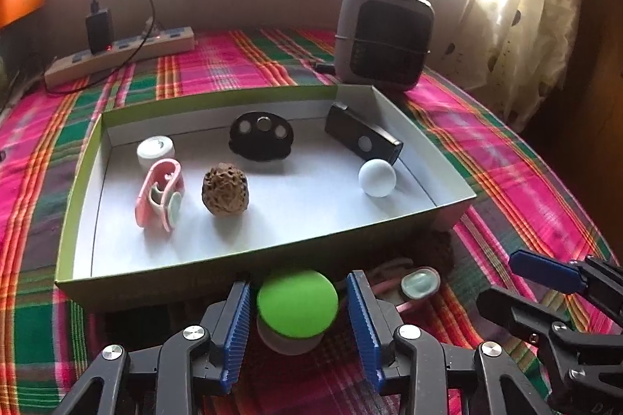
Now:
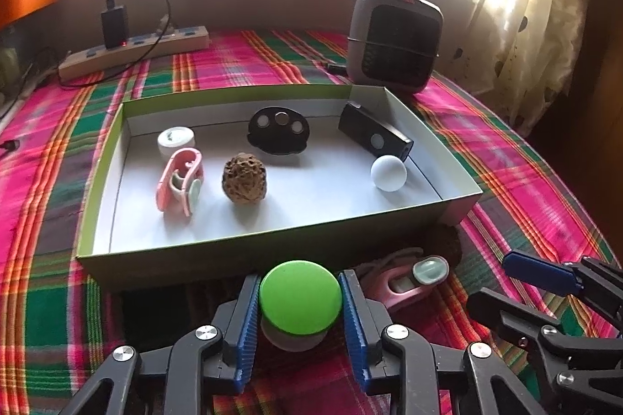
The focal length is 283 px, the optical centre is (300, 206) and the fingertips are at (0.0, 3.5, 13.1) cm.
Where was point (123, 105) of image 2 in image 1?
[102, 115]
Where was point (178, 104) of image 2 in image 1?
[158, 112]
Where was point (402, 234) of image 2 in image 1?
[395, 241]
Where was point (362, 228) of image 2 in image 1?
[352, 239]
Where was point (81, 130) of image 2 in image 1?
[65, 139]
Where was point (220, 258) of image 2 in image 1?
[202, 278]
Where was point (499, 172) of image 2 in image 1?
[494, 172]
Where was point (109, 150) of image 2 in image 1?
[88, 163]
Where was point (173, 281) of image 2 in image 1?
[154, 301]
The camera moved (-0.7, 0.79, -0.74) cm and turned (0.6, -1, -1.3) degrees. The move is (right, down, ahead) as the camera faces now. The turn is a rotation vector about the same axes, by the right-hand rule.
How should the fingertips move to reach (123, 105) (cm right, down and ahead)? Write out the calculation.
In image 1: (102, 115)
Lens distortion: too large to triangulate
Depth by eye ≈ 18.2 cm
Right of the camera ≈ -14.0 cm
Down from the camera ≈ -8.0 cm
Offset = (right, down, depth) − fingertips = (-14.0, -8.0, 18.2) − (0.0, 3.5, 13.1) = (-14.0, -11.5, 5.1) cm
Between the fingers? no
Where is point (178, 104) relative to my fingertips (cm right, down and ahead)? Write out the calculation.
In image 1: (158, 112)
Lens distortion: too large to triangulate
Depth by eye ≈ 20.1 cm
Right of the camera ≈ -9.8 cm
Down from the camera ≈ -8.2 cm
Offset = (right, down, depth) − fingertips = (-9.8, -8.2, 20.1) − (0.0, 3.5, 13.1) = (-9.8, -11.7, 7.0) cm
Between the fingers? no
